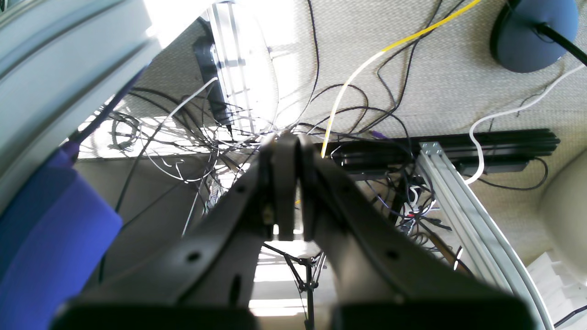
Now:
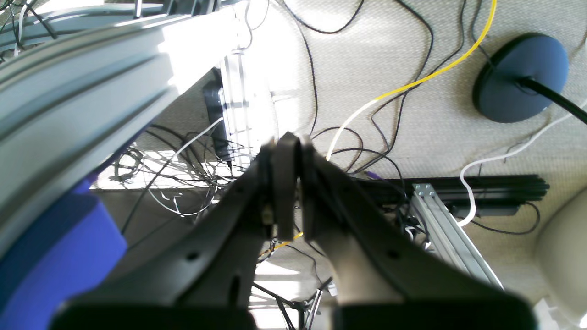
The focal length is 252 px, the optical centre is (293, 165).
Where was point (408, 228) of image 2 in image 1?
[413, 187]
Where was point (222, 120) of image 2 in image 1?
[216, 80]
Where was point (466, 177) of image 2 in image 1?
[475, 133]
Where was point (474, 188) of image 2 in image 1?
[484, 144]
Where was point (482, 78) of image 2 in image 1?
[502, 22]
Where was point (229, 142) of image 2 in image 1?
[227, 104]
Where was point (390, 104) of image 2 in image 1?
[398, 55]
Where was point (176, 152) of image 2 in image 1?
[170, 117]
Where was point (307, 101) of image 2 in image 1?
[308, 57]
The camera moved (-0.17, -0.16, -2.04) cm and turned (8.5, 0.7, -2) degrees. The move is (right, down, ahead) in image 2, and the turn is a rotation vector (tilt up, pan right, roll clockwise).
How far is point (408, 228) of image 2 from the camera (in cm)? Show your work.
Same point in image 1: (413, 187)
Lens distortion: small
Without the rotation = (413, 187) rotated by (-8.5, -0.7, 2) degrees = (411, 229)
Parallax in x = 411 - 408 = 3 px, too small to triangulate
Estimated depth ≈ 82.1 cm
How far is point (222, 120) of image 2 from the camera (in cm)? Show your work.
Same point in image 1: (216, 80)
Lens distortion: small
Without the rotation = (216, 80) rotated by (-8.5, -0.7, 2) degrees = (218, 117)
Parallax in x = 218 - 222 = -4 px, too small to triangulate
Estimated depth ≈ 61.8 cm
